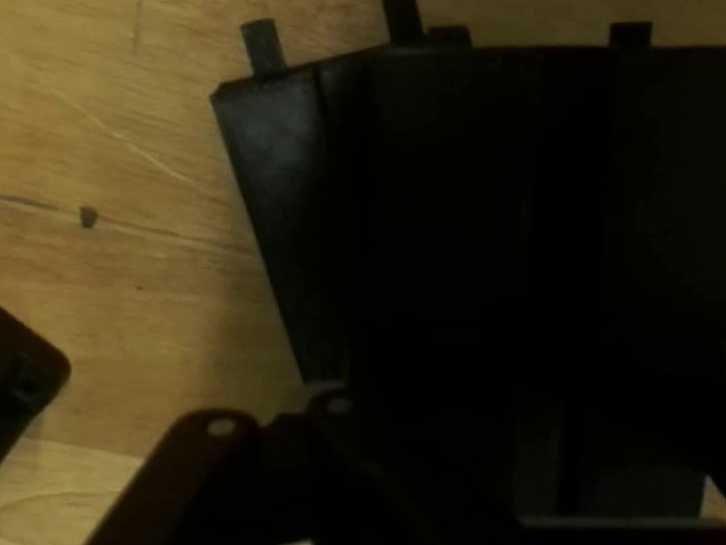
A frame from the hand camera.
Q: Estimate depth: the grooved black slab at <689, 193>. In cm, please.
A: Roughly 12.3 centimeters
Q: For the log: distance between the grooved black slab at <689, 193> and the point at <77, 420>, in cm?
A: Roughly 18.9 centimeters
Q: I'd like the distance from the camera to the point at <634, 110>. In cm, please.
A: Roughly 11.8 centimeters
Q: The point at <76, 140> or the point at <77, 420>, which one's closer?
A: The point at <76, 140>
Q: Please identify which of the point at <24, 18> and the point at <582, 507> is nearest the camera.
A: The point at <582, 507>
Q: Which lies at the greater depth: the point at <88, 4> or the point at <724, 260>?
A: The point at <88, 4>
